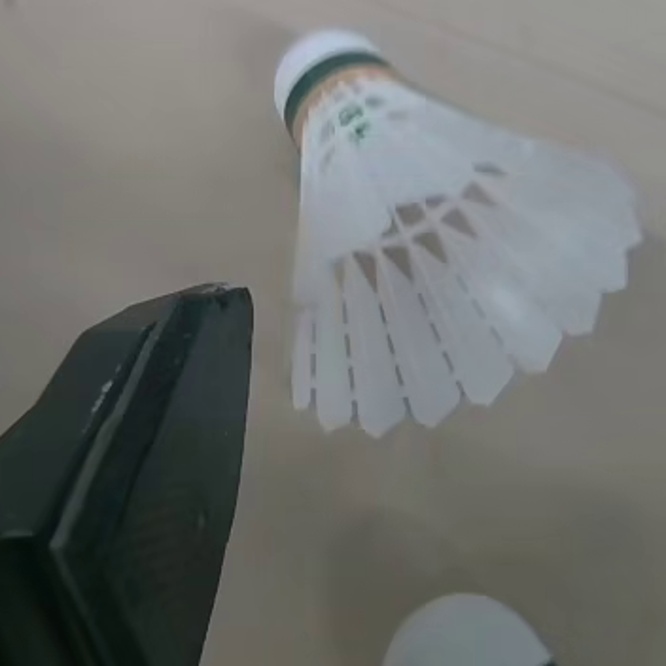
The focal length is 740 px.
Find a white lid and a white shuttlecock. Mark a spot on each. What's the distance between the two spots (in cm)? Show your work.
White lid: pixel (315, 48), depth ≈ 15.4 cm
White shuttlecock: pixel (460, 243), depth ≈ 15.7 cm
Difference in the image plane ≈ 5.1 cm
Depth difference = 15.7 - 15.4 = 0.3 cm
Distance = √(difference in the image plane² + depth difference²) = √(5.1² + 0.3²) = 5.1 cm
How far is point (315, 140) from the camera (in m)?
0.144
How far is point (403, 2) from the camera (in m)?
0.202
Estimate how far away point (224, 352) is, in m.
0.087
